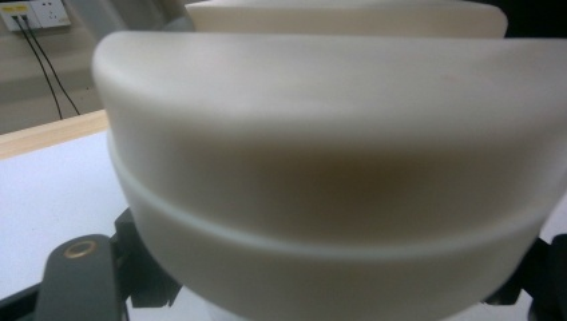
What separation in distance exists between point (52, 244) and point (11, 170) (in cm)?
9.9

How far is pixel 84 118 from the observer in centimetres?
32.1

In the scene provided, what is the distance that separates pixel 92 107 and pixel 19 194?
1.207 m

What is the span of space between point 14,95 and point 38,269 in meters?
1.223

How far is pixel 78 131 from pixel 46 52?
102.9 centimetres

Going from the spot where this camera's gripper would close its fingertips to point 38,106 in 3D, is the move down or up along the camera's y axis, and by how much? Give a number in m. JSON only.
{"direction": "up", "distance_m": 0.209}

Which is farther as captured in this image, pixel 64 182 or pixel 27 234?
pixel 64 182

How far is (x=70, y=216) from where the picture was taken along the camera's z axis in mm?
175

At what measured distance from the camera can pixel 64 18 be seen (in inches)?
39.85

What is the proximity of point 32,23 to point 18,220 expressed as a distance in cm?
115.4

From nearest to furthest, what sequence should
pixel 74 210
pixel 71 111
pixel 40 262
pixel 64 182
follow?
pixel 40 262 < pixel 74 210 < pixel 64 182 < pixel 71 111

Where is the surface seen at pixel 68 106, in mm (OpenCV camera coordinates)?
(-840, -213, 1124)

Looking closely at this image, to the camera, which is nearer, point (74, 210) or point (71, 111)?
point (74, 210)

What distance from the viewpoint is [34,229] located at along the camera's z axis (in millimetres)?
167

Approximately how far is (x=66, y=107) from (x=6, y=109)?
0.555 feet

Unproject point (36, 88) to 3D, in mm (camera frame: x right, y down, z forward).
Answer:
(-894, -260, 1041)

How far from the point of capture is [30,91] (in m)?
1.032

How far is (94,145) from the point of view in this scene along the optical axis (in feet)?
0.777

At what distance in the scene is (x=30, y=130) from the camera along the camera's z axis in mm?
300

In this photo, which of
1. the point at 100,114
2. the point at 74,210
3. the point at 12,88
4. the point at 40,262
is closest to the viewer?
the point at 40,262

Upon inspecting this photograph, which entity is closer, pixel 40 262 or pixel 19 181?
pixel 40 262

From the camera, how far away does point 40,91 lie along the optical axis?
105.0 centimetres

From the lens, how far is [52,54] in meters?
1.039

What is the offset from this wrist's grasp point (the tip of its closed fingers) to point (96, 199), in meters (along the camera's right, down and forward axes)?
(-0.130, 0.018, 0.073)

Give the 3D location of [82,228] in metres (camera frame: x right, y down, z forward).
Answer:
(-0.117, 0.039, 0.167)

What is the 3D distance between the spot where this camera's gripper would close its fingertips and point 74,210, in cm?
15.6
